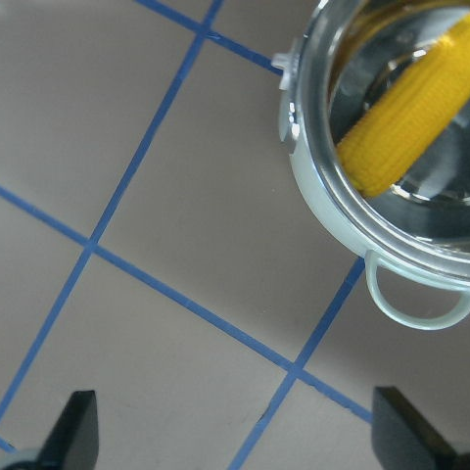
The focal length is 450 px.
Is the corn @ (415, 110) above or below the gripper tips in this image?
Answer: above
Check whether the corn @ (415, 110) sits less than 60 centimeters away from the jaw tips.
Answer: yep
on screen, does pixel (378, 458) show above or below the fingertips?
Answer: below
